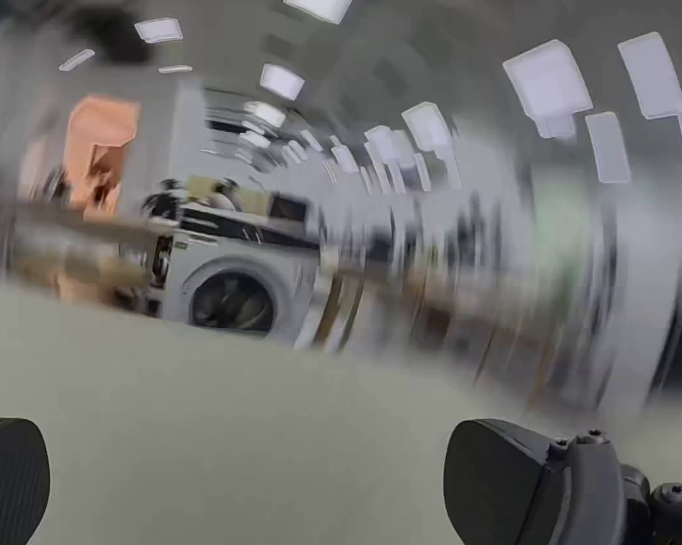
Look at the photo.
farther from lens, the spot at pixel (79, 531) or the spot at pixel (353, 497):
the spot at pixel (353, 497)
the spot at pixel (278, 106) ↔ the spot at pixel (353, 497) distance:
184.1 inches
the spot at pixel (358, 276) minus the spot at pixel (203, 434) depth:
45.3 inches
more distant: the spot at pixel (278, 106) or the spot at pixel (264, 284):
the spot at pixel (278, 106)
distance camera to the spot at pixel (356, 501):
18.5 inches
d(the spot at pixel (79, 531), the spot at pixel (358, 276)):
57.0 inches
